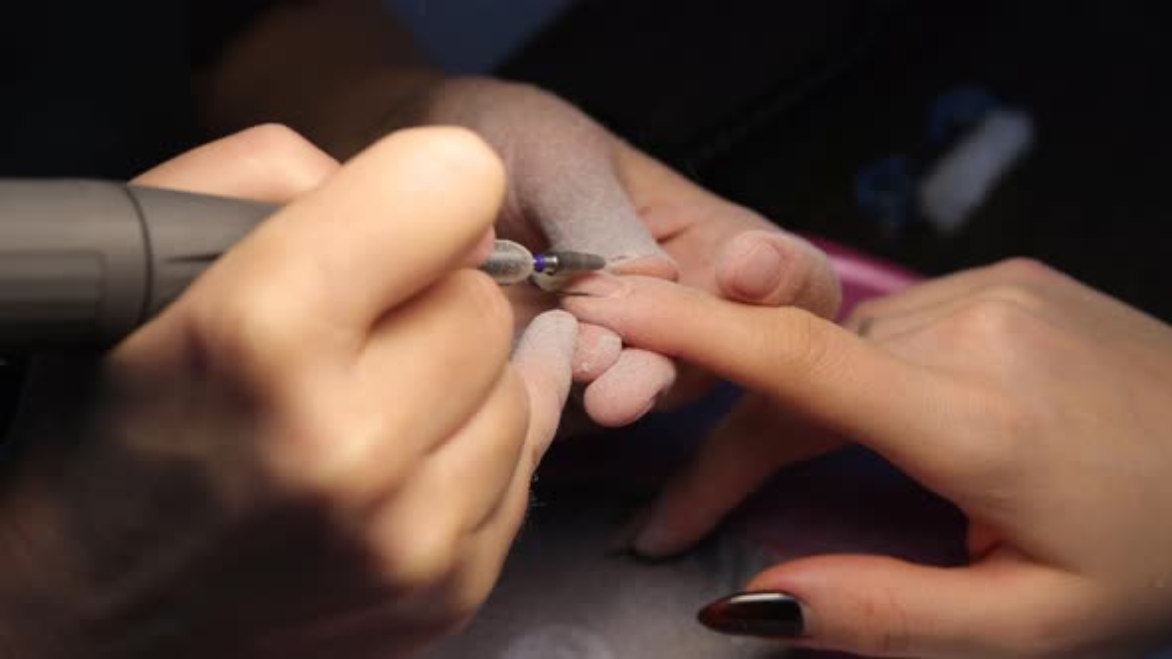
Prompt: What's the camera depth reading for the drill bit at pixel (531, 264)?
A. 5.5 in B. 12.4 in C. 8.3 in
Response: B. 12.4 in

